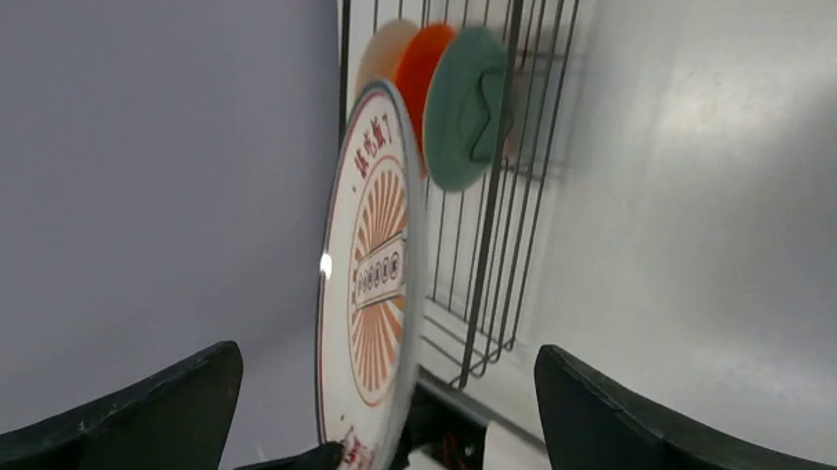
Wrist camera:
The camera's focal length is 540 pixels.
How far from the tips of my gripper is the orange plate near (415, 72), in millimeters? Approximately 395 millimetres.
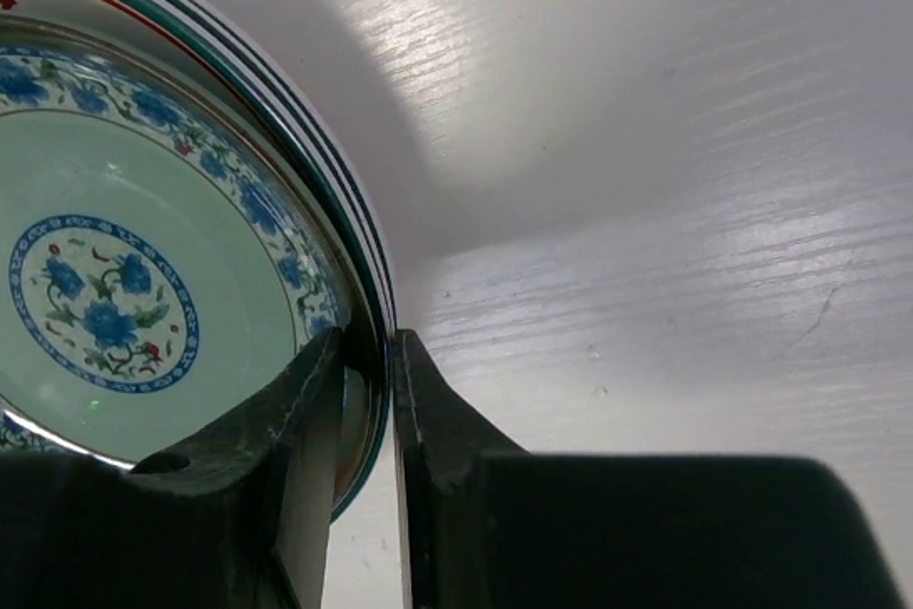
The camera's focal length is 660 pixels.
How far from the tips of my gripper is the plate near (49, 198), in millimeters? Approximately 86 millimetres.
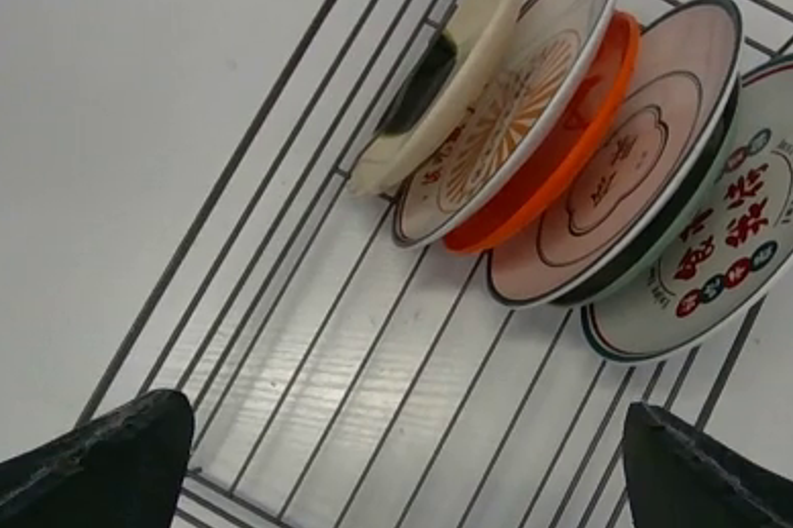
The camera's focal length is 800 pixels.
How far from the tips of my gripper is the orange plate near (545, 176), in millimeters? Approximately 238 millimetres.
